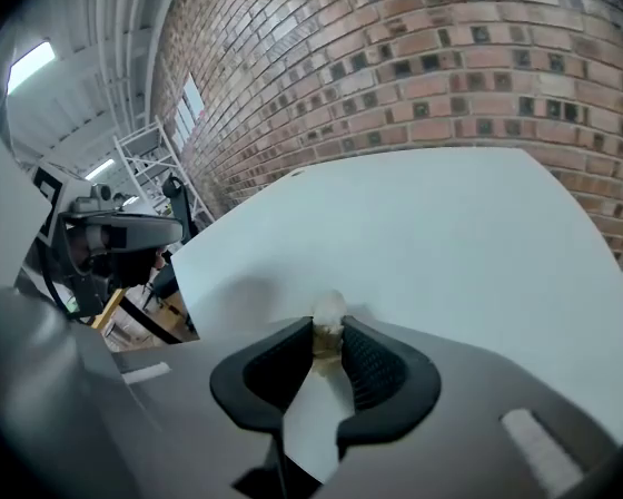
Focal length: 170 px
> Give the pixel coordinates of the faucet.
not in this picture
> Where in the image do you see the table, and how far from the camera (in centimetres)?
447,233, 14 centimetres
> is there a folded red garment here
no
